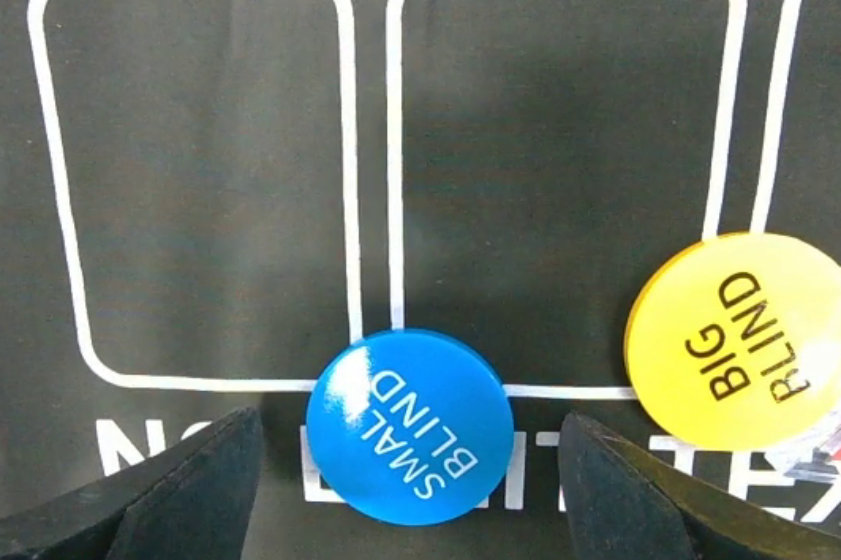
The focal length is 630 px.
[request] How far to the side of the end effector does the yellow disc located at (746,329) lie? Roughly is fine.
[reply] Right 74 mm
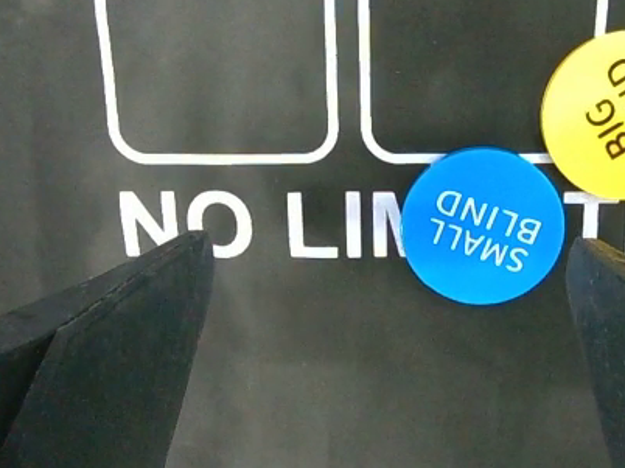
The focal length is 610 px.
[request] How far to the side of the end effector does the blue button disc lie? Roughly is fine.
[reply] Right 28 mm
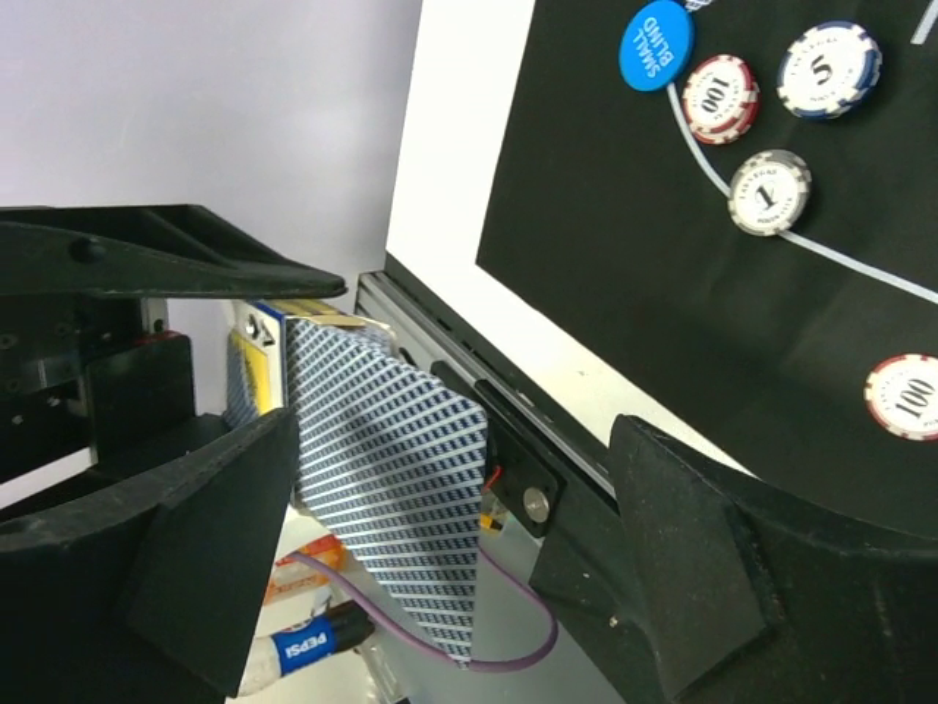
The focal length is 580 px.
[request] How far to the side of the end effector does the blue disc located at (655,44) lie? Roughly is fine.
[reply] Right 118 mm
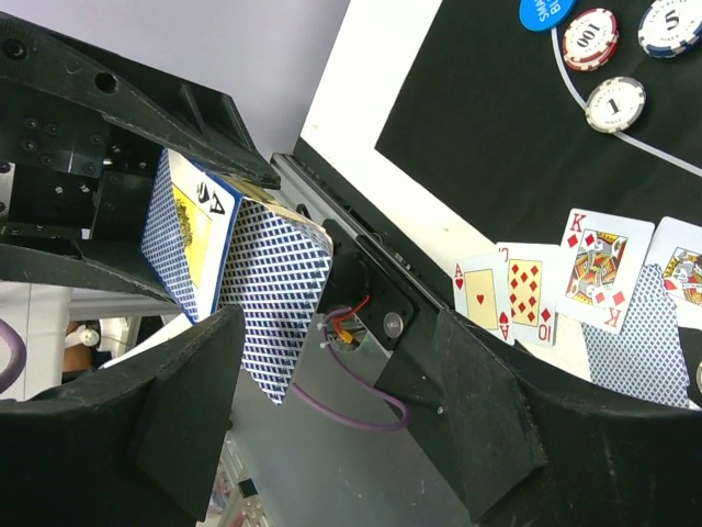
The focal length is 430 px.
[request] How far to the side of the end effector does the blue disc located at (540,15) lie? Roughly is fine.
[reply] Right 172 mm
